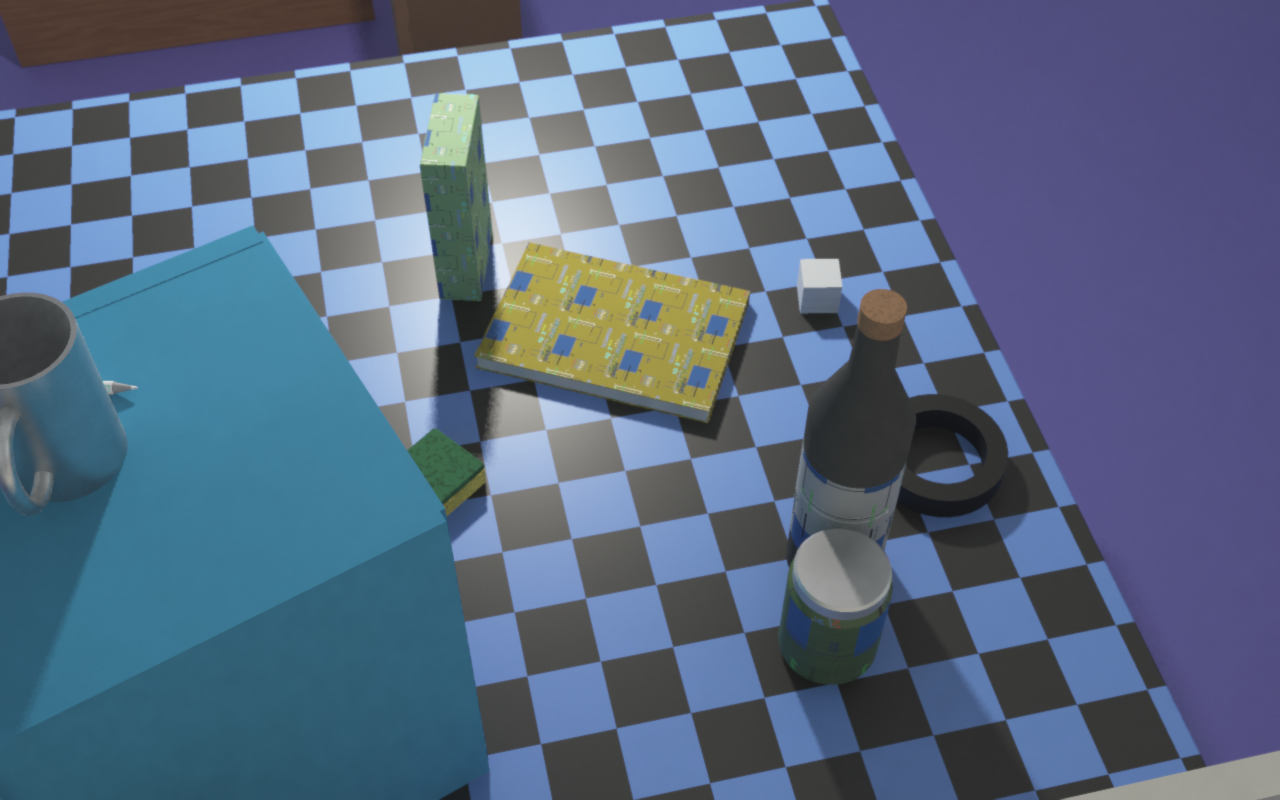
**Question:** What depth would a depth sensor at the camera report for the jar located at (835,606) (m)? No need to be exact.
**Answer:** 1.04m

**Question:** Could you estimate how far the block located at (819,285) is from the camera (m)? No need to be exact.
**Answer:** 1.33m

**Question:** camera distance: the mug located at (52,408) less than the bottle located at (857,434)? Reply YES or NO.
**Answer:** YES

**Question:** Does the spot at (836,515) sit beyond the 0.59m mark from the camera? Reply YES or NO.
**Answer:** YES

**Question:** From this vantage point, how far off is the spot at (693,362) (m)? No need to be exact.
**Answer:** 1.30m

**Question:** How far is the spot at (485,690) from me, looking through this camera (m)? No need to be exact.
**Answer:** 1.12m

